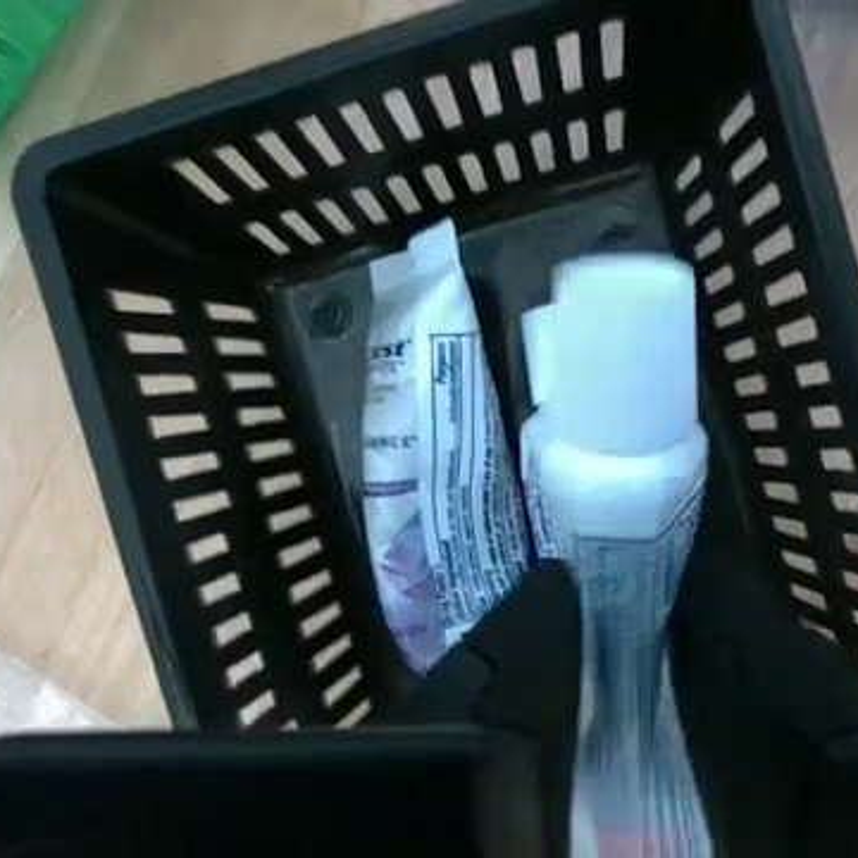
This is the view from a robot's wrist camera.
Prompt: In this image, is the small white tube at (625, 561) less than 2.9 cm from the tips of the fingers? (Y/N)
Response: Y.

